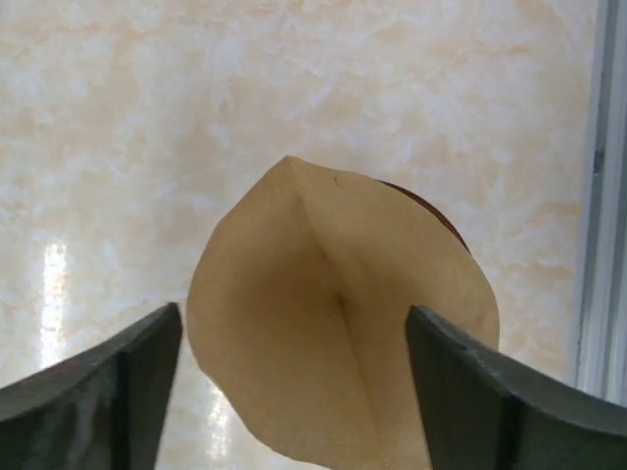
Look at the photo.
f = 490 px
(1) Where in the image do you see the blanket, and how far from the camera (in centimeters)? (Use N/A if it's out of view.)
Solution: N/A
(2) What distance is the metal rail at pixel x=615, y=173 from the camera at? (Use N/A if it's out of view.)
Solution: Roughly 40 centimeters
